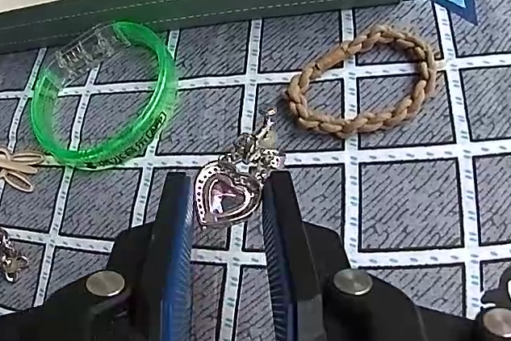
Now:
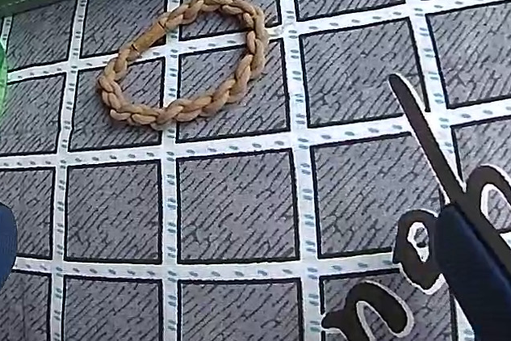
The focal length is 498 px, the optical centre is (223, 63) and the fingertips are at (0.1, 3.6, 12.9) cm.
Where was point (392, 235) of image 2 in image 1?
out of view
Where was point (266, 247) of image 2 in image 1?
[437, 237]
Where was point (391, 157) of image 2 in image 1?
out of view
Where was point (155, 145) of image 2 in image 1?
[339, 151]
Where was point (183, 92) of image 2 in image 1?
[362, 108]
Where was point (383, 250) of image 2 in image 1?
out of view
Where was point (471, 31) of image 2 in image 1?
out of view
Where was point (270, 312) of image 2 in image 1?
[439, 291]
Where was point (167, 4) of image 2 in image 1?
[342, 34]
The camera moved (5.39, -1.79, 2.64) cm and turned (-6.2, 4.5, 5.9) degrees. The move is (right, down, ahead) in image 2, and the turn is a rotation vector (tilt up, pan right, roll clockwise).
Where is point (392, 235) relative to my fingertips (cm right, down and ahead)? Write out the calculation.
In image 1: out of view, so can't triangulate
Estimated depth ~ 12.8 cm
Right of the camera ~ 4.7 cm
Down from the camera ~ 4.8 cm
Offset = (right, down, depth) - fingertips = (4.7, 4.8, 12.8) - (0.1, 3.6, 12.9) = (4.6, 1.2, -0.1) cm
Between the fingers? maybe
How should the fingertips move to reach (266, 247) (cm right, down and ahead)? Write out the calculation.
In image 1: (437, 237)
Lens distortion: too large to triangulate
Estimated depth ~ 13.8 cm
Right of the camera ~ 1.3 cm
Down from the camera ~ 5.4 cm
Offset = (right, down, depth) - fingertips = (1.3, 5.4, 13.8) - (0.1, 3.6, 12.9) = (1.2, 1.8, 0.9) cm
Between the fingers? no
